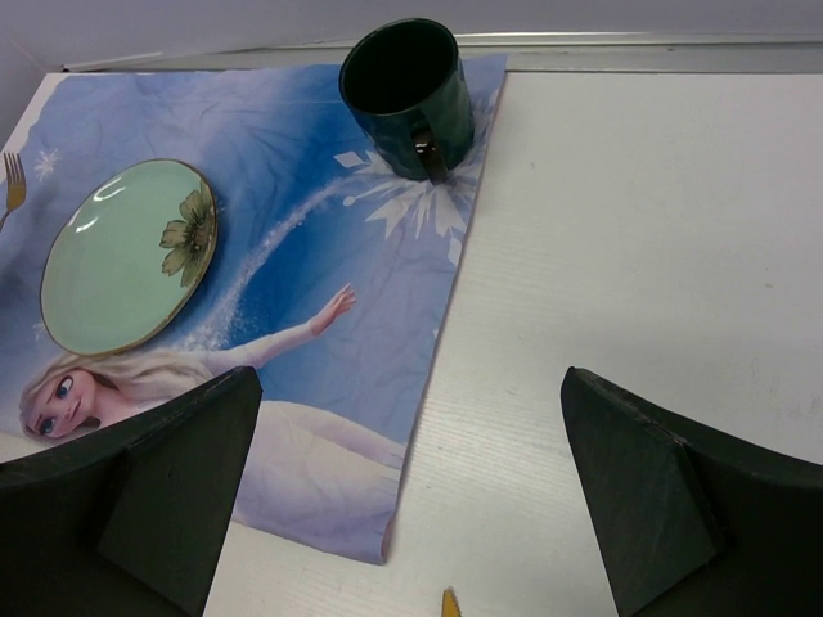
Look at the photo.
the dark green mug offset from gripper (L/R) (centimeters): right: 0.1
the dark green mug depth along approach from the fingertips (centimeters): 32.1
